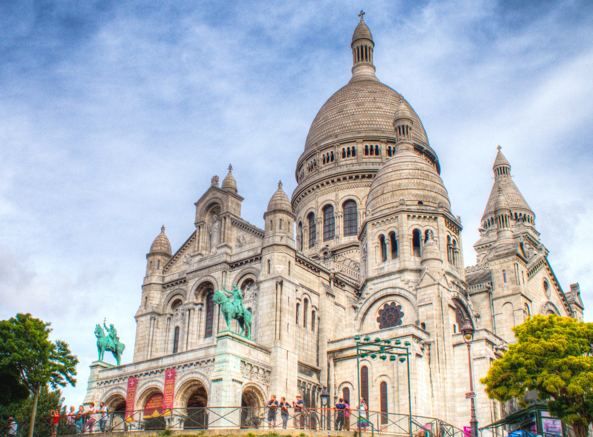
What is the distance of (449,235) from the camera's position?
5010 centimetres

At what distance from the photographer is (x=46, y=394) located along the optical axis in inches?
2503

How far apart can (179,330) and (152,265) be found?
5.95 meters

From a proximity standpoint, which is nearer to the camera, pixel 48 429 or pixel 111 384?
pixel 48 429

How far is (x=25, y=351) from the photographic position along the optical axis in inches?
1266

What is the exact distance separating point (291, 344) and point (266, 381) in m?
3.27

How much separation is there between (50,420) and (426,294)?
81.4 feet

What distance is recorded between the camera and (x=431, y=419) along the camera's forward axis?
4020cm

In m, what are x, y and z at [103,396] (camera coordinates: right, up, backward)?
(-12.38, -11.46, -42.67)

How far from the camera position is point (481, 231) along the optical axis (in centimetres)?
7643

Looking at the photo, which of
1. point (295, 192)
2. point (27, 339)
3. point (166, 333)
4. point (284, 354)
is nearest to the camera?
point (27, 339)

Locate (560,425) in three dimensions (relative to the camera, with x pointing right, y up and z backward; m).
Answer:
(15.00, -11.70, -37.07)

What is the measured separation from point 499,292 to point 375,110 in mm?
25873

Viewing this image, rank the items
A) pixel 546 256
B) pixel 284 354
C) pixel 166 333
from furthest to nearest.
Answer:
pixel 546 256, pixel 166 333, pixel 284 354

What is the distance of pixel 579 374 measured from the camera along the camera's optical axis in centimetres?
3309

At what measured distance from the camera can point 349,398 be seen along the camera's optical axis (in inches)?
1699

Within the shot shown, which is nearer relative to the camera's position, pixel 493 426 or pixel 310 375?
pixel 493 426

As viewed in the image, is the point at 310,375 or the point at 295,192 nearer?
the point at 310,375

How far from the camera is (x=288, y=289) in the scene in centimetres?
4294

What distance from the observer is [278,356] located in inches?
1582

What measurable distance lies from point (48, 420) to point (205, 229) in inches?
750

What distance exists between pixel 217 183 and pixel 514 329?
23750mm

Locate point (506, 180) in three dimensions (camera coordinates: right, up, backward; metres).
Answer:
(24.72, 4.51, -77.44)
